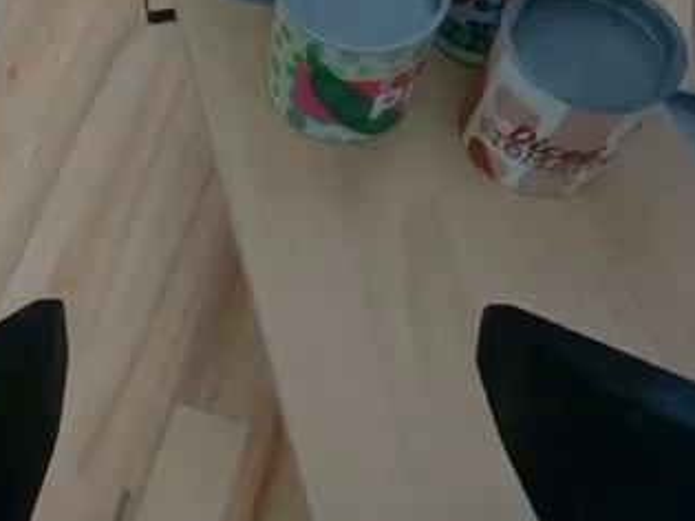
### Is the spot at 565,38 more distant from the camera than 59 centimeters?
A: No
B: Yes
A

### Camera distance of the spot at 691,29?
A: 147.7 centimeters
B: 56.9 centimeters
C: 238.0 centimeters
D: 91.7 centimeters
B

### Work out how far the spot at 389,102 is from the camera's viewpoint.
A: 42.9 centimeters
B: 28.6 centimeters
B

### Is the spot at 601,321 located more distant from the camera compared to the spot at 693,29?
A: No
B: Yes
A

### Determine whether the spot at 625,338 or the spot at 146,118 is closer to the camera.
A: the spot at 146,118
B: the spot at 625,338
B

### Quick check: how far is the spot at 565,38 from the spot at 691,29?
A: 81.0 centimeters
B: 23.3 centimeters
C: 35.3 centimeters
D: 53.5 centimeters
C

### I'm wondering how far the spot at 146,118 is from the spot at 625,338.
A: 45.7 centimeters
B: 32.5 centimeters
B

